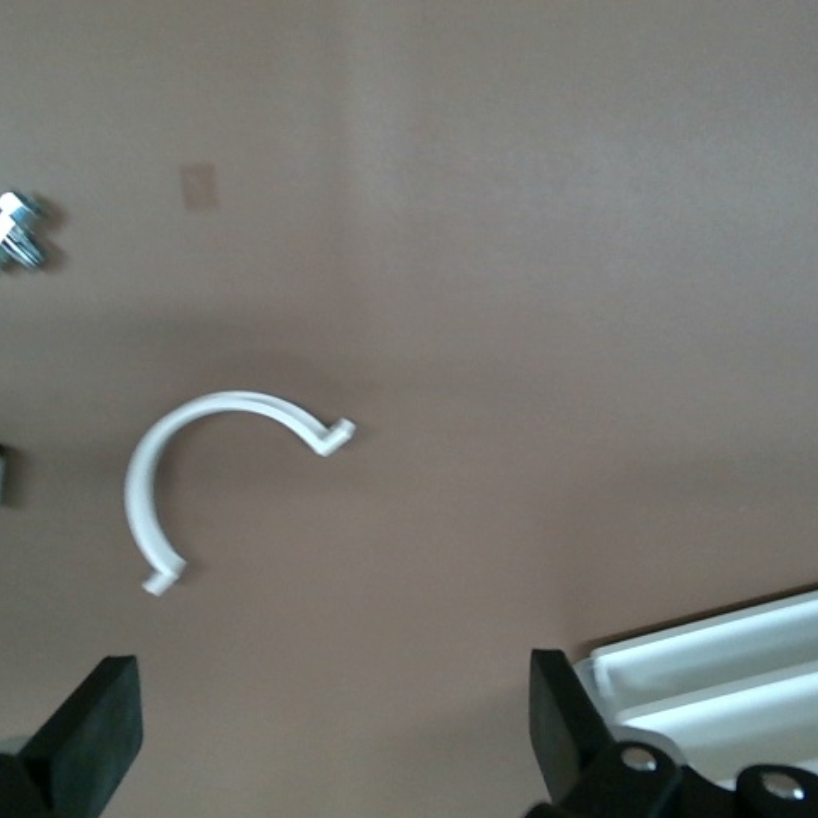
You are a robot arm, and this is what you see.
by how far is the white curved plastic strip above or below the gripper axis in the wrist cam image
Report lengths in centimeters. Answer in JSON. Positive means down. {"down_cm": -1.9}
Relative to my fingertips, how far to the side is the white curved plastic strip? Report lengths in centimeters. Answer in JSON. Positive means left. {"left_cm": 3.0}
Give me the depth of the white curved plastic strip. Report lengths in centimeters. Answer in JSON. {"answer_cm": 47.2}
